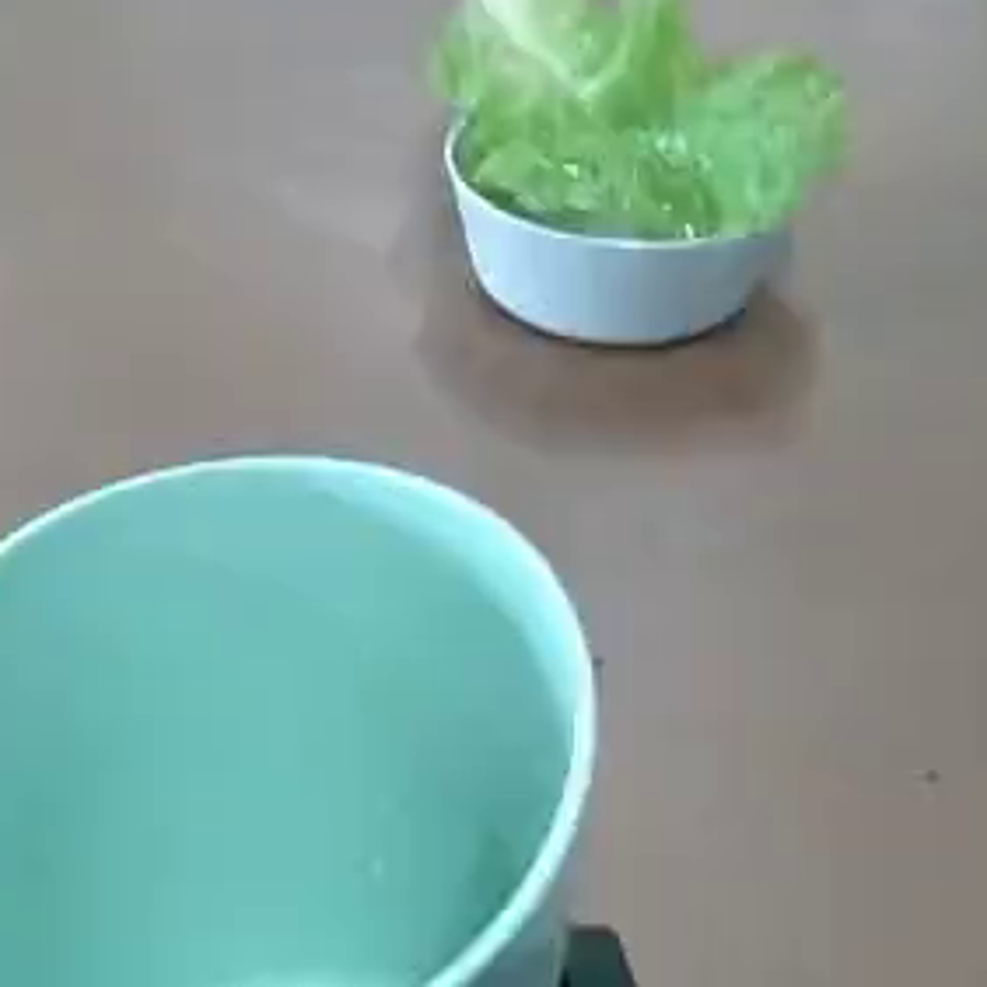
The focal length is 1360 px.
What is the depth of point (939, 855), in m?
0.30
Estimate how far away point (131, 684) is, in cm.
15.4
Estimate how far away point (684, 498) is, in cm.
38.7
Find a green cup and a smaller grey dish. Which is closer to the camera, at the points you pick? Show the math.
Green cup: pixel (232, 845), depth ≈ 17.1 cm
Smaller grey dish: pixel (607, 278), depth ≈ 41.6 cm
Depths: 17.1 < 41.6
Closer: green cup
